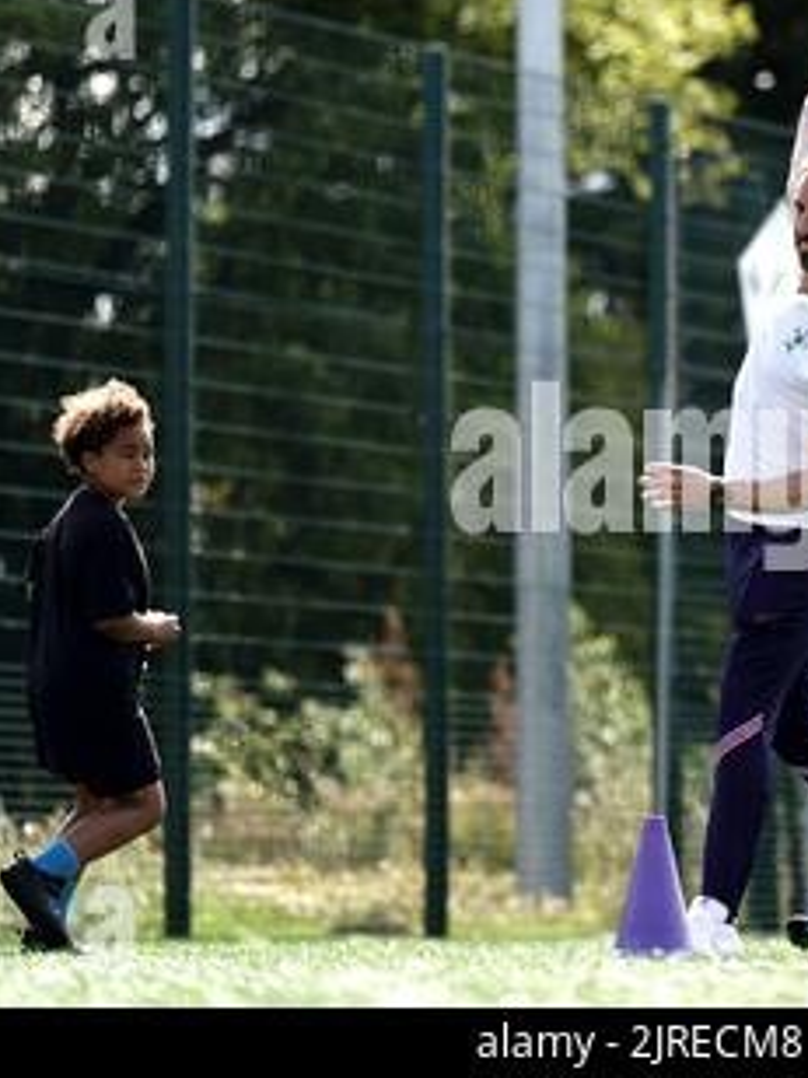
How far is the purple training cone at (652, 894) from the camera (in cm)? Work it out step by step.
Edge pixels: (652, 814), (652, 956)
Actual span ~ 32.1 cm
Span in the image = 956 - 814 = 142 px
Focal length ~ 4190 px
Depth = focal length * actual span / span in the image = 4190 * 32.1 / 142 = 947.2 cm
